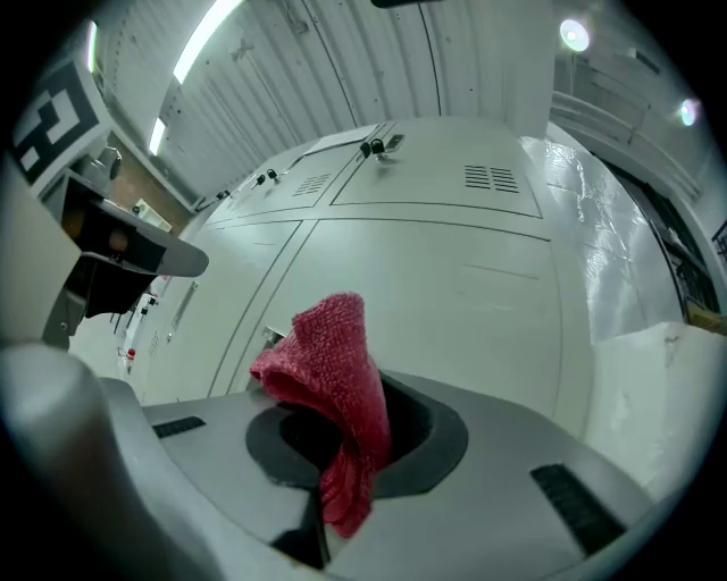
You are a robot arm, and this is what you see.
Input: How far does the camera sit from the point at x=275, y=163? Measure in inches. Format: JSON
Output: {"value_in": 20.0}
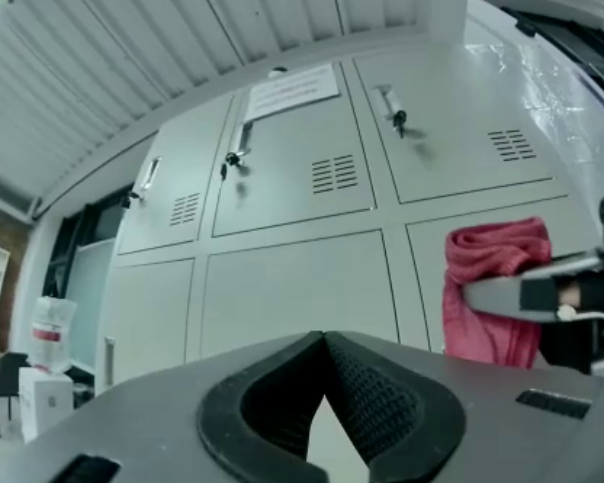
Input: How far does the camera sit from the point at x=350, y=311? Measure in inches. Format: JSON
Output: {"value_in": 9.5}
